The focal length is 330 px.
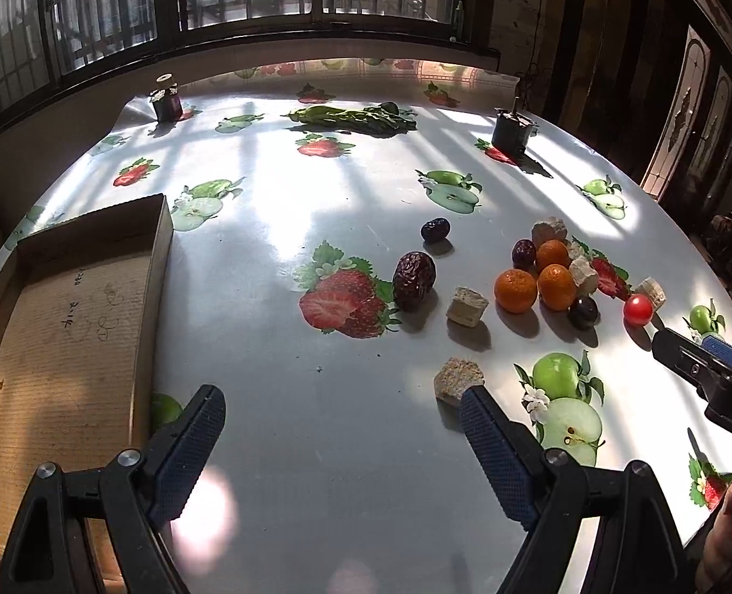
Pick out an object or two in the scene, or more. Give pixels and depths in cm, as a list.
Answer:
- small dark jar (167, 103): 45.9 cm
- beige cube (458, 381): 17.0 cm
- empty cardboard tray (61, 333): 17.2 cm

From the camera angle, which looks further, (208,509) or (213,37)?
(213,37)

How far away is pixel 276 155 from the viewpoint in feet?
1.192

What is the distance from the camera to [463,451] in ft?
0.520

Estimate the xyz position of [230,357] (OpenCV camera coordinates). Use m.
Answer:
(-0.081, 0.037, 0.185)

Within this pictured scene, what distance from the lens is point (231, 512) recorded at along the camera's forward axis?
12.7cm

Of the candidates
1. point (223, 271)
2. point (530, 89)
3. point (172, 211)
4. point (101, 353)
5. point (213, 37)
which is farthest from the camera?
point (530, 89)

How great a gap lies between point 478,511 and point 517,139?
46.9 centimetres

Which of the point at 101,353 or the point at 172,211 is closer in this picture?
the point at 101,353

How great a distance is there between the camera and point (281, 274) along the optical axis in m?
0.234

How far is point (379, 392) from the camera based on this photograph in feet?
0.589

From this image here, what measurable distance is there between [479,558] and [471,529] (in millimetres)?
18

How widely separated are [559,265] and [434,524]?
19.8cm

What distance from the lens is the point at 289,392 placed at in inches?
6.87

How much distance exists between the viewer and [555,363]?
0.198 m

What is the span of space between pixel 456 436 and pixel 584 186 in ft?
1.431

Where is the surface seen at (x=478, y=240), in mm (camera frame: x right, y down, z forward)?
(100, -50, 279)

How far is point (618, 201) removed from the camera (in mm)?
357
